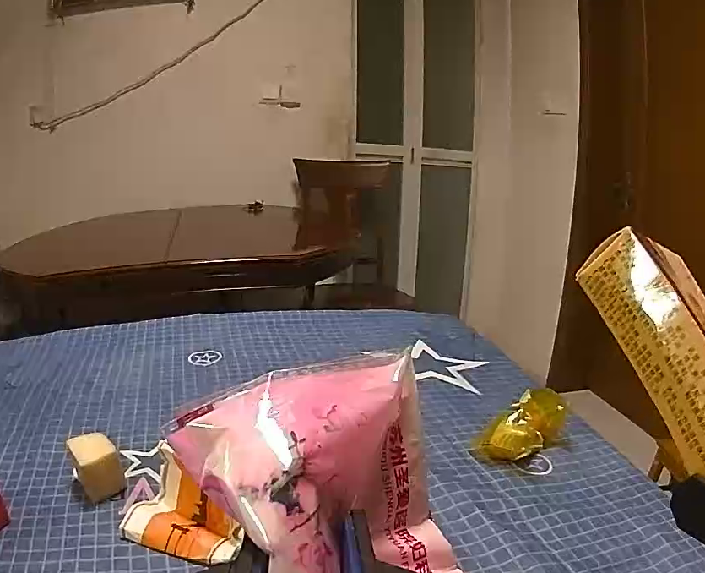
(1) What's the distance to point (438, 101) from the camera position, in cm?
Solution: Roughly 245.2 cm
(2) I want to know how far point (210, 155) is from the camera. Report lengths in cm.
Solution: Roughly 218.3 cm
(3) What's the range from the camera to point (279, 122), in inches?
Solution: Roughly 87.9 in
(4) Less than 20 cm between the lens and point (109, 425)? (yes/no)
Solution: No
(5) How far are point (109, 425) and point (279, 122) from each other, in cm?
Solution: Roughly 198.7 cm
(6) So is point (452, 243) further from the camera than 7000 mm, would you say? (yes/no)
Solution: No
